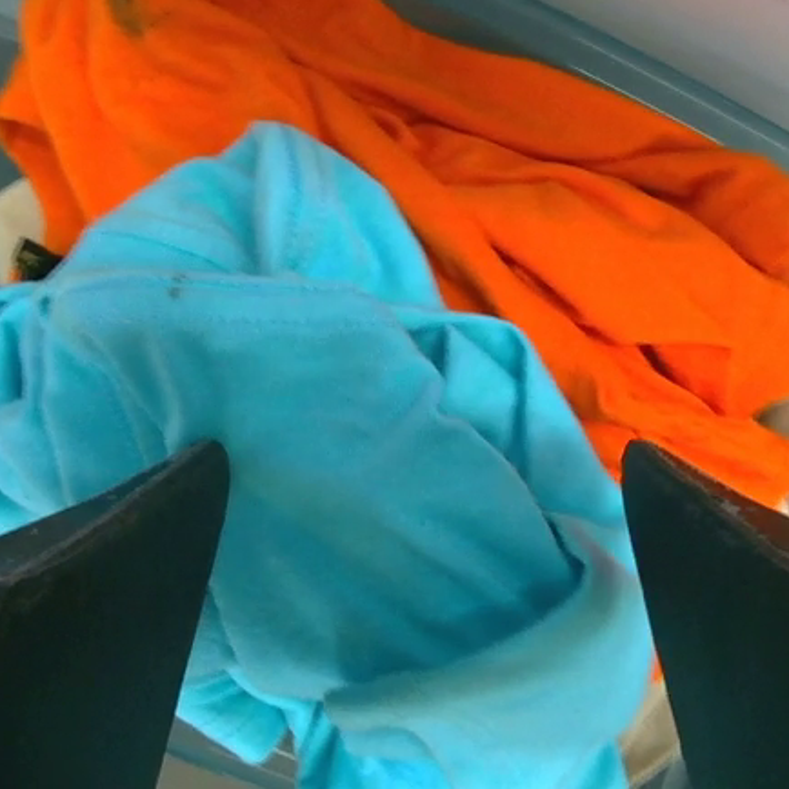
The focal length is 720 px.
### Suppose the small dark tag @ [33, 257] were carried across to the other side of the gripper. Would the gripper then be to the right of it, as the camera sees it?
no

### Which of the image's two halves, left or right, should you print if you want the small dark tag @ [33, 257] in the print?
left

